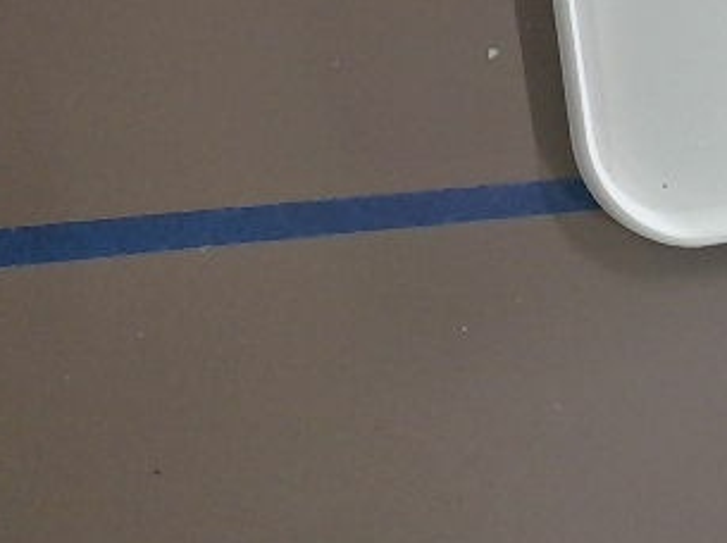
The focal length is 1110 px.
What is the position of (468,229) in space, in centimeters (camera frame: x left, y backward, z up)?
(-2.9, -30.5, 1.2)

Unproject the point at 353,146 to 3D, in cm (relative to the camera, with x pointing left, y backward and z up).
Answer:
(0.3, -29.8, 3.4)

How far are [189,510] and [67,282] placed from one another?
65 millimetres

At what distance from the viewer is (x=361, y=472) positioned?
29.9cm

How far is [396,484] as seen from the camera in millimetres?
301

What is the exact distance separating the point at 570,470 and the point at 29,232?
6.21 inches

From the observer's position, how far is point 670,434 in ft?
1.047

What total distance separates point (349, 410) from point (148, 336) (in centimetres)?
5.5

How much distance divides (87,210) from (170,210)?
2.0 centimetres

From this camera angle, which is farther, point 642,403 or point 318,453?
point 642,403

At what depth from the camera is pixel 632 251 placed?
316 millimetres

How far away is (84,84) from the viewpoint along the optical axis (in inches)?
11.10

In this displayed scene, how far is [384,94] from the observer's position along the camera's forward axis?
29.9 cm

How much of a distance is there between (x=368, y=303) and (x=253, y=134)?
0.054 m

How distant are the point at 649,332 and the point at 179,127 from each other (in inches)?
5.66

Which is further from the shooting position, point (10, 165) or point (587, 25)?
point (587, 25)

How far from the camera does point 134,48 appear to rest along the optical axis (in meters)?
0.285

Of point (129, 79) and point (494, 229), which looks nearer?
point (129, 79)

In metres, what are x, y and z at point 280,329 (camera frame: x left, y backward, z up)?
(0.022, -0.294, -0.015)

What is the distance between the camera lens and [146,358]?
0.286 metres

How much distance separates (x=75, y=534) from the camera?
0.928 ft
